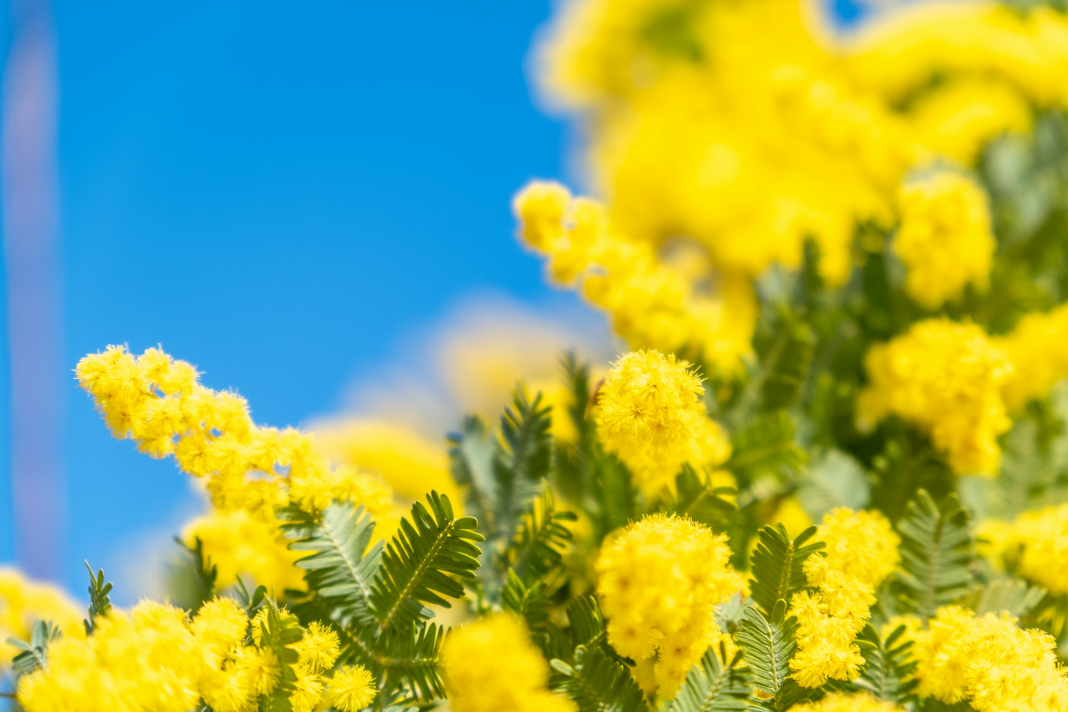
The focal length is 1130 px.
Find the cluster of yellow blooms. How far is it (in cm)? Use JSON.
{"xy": [219, 438], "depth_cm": 18.0}
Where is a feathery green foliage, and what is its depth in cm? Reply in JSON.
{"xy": [424, 564], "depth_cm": 17.2}
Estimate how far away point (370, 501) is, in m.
0.190
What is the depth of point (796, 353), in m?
0.266
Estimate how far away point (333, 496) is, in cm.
18.6
